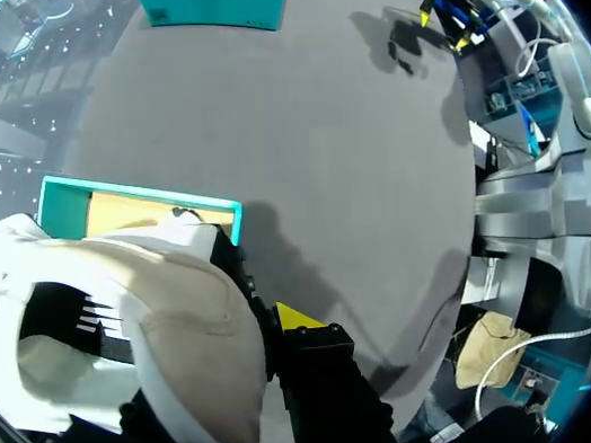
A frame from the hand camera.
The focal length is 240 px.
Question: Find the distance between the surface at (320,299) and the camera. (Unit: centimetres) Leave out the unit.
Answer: 43

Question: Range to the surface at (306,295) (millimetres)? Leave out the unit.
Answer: 420

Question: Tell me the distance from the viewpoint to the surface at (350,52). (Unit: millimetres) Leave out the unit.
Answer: 448

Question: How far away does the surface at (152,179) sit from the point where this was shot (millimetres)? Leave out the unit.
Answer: 354

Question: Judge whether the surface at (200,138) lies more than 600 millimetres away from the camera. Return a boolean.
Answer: False

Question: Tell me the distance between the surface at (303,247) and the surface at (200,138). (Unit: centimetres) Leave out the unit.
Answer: 26

